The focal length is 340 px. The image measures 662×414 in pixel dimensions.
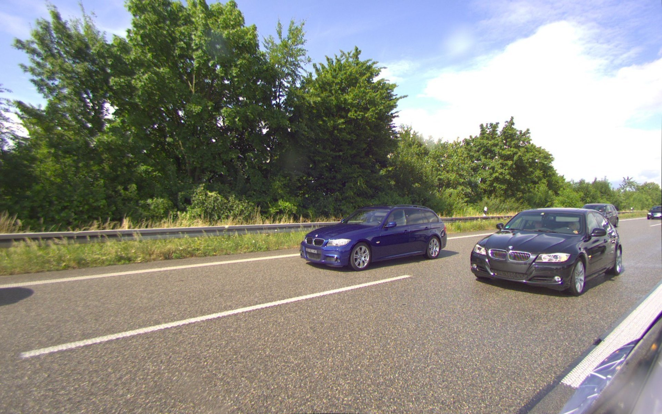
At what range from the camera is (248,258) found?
9049mm

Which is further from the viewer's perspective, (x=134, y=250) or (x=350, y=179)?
(x=350, y=179)

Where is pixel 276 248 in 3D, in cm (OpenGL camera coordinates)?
(-162, -142, -1102)

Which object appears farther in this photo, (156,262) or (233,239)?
(233,239)

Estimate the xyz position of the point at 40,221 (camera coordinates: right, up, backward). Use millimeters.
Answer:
(-8662, -528, -10363)

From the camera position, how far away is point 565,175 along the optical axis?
2186 inches

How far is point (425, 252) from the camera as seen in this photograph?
355 inches

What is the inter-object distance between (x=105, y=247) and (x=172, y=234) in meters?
1.64

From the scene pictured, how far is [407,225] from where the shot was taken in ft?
28.1

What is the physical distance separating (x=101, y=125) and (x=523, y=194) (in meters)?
38.7

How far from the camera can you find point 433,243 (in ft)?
30.6

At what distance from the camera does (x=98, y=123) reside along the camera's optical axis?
12.2 metres

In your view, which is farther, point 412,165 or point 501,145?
point 501,145

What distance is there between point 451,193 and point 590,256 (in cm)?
2055

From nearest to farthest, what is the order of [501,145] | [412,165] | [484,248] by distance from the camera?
[484,248] < [412,165] < [501,145]

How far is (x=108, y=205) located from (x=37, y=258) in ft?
14.7

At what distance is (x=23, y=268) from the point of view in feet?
23.4

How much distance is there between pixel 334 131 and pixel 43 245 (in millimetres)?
11775

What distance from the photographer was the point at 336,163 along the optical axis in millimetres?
18399

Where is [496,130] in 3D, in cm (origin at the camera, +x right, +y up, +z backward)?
(1652, 674, -3333)

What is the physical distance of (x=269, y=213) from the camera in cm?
1463

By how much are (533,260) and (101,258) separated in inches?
358

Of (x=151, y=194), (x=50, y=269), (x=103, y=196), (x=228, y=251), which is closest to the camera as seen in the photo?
(x=50, y=269)
